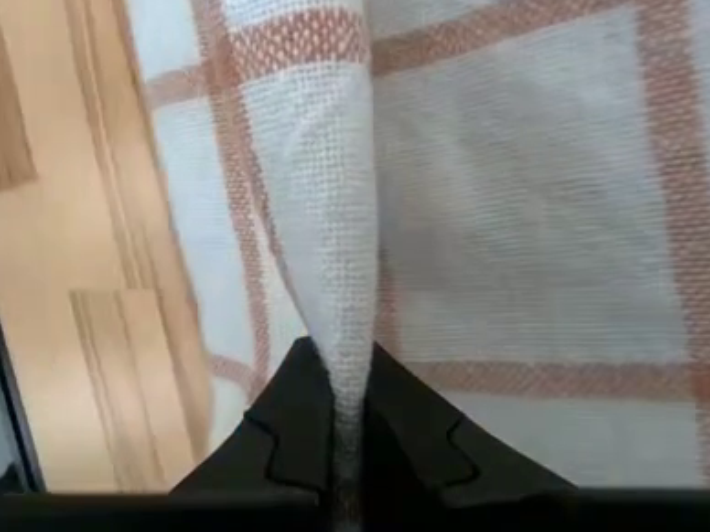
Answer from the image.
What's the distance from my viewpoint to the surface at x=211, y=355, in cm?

16.6 centimetres.

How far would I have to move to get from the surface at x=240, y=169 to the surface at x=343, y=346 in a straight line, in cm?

roughly 7.1 centimetres

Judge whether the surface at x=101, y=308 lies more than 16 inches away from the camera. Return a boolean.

false

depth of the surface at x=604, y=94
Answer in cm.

Depth: 10.4 centimetres.

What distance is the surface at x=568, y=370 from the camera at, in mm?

It's about 118 millimetres away.

